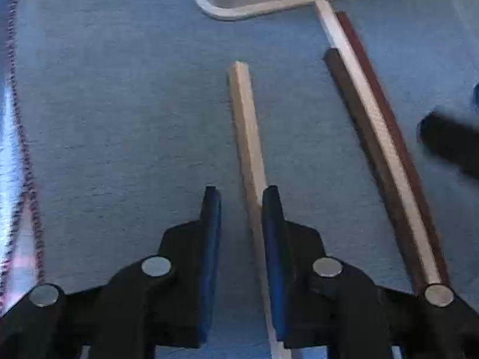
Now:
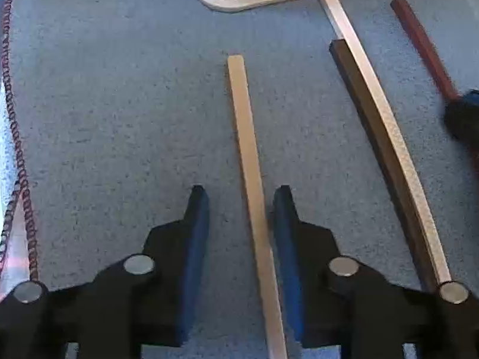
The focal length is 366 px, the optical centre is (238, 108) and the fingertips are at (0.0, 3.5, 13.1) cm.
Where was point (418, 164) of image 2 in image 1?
[408, 171]
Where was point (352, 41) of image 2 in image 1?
[345, 50]
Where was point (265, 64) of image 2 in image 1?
[262, 73]
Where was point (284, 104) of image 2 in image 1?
[280, 112]
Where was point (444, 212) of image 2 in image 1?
[434, 216]
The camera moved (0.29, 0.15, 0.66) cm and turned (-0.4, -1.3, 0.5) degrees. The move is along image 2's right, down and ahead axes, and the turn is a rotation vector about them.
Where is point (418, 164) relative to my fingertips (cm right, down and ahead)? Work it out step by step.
Same point in image 1: (408, 171)
Lens distortion: too large to triangulate
Depth by eye ≈ 13.5 cm
Right of the camera ≈ 7.3 cm
Down from the camera ≈ 2.3 cm
Offset = (right, down, depth) - fingertips = (7.3, 2.3, 13.5) - (0.0, 3.5, 13.1) = (7.3, -1.2, 0.4) cm
Between the fingers? no
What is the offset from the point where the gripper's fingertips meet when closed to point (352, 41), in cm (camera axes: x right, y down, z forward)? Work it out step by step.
Same point in image 1: (345, 50)
Lens distortion: small
Without the rotation = (345, 50) rotated by (0.4, 1.3, -0.5) degrees = (354, 46)
Parallax in y = 46 - 41 = 5 px, too small to triangulate
Depth by eye ≈ 15.8 cm
Right of the camera ≈ 5.1 cm
Down from the camera ≈ -3.1 cm
Offset = (right, down, depth) - fingertips = (5.1, -3.1, 15.8) - (0.0, 3.5, 13.1) = (5.1, -6.6, 2.7) cm
Between the fingers? no
